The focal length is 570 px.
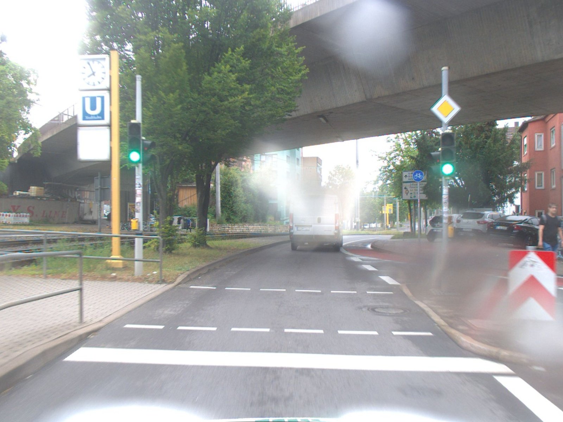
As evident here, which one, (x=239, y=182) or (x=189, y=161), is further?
(x=239, y=182)

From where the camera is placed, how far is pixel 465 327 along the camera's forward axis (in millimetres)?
7004

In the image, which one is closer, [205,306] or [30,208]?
[205,306]

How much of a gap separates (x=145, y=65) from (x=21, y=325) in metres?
7.79

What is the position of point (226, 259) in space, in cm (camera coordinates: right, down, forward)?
(-163, 136, 1671)

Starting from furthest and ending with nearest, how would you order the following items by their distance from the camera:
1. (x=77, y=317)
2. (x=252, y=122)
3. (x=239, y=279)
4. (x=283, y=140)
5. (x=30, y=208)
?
(x=30, y=208) > (x=283, y=140) > (x=252, y=122) > (x=239, y=279) > (x=77, y=317)

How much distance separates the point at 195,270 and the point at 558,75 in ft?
53.1

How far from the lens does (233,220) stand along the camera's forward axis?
73918 mm

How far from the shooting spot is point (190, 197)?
7614 cm

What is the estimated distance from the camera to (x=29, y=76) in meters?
44.9

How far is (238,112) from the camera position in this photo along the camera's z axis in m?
16.6

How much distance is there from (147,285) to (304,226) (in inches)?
463

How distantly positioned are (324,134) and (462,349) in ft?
96.9

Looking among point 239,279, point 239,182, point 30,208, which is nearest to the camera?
point 239,279

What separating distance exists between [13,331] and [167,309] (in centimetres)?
255

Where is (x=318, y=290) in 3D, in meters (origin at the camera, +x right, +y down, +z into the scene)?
(0.72, 1.50, 11.23)

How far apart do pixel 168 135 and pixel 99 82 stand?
96.9 inches

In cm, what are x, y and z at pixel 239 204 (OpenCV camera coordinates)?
(-565, -78, 7524)

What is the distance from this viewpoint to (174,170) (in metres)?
17.1

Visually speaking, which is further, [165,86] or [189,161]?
[189,161]

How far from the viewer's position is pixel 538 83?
2276 cm

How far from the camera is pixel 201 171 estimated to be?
59.9 feet

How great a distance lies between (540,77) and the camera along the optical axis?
857 inches
